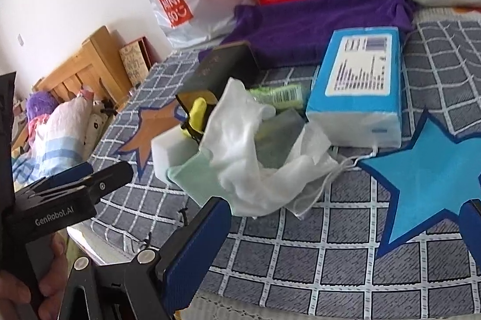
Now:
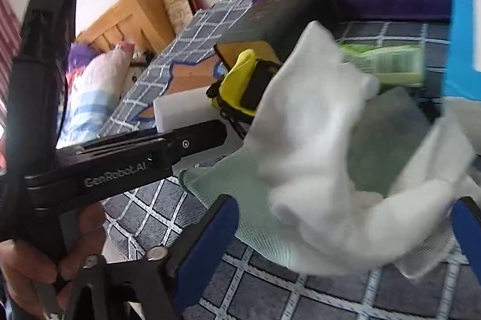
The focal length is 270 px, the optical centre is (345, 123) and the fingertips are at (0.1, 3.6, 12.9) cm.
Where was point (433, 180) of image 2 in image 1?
[301, 157]
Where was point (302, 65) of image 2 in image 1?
[227, 104]
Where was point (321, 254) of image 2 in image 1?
[247, 204]
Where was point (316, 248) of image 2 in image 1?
[244, 201]
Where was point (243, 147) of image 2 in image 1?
[199, 152]
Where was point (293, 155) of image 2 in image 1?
[227, 153]
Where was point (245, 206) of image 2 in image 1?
[205, 185]
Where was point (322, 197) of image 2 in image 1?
[243, 172]
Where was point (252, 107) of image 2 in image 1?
[203, 131]
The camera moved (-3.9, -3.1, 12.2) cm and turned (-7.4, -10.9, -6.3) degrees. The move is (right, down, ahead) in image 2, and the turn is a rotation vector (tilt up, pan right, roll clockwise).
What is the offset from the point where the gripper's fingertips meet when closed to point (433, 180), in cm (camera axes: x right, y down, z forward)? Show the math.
Match in image 1: (301, 157)
Lens distortion: small
Corrected for the turn = (301, 157) rotated by (7.4, 10.9, 6.3) degrees = (351, 120)
Shift in x = 351 - 433 = -82 px
Pixels from centre = 351 - 345 = 6 px
Depth = (focal length · move right - pixels from centre · move ahead) / shift = (270 · (-3.9) - 6 · 12.2) / (-82) = (-1053 - 73.2) / (-82) = -1126.2 / (-82) = 13.7 cm
Right of the camera ≈ 4.7 cm
Down from the camera ≈ 3.1 cm
From the fingertips = (right, down, depth) - fingertips = (4.7, 3.1, 13.7) - (0.1, 3.6, 12.9) = (4.6, -0.5, 0.8) cm
If I closed now, would that point be between the fingertips? maybe
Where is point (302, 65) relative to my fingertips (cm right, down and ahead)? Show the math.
Match in image 1: (227, 104)
Lens distortion: too large to triangulate
Depth by eye ≈ 12.0 cm
Right of the camera = (x - centre x) · depth / focal length = (302 - 345) · 12.0 / 270 = -1.9 cm
Down from the camera = (y - centre y) · depth / focal length = (65 - 123) · 12.0 / 270 = -2.6 cm
From the fingertips = (right, down, depth) - fingertips = (-1.9, -2.6, 12.0) - (0.1, 3.6, 12.9) = (-2.0, -6.2, -0.9) cm
If I closed now, would that point be between the fingertips? no
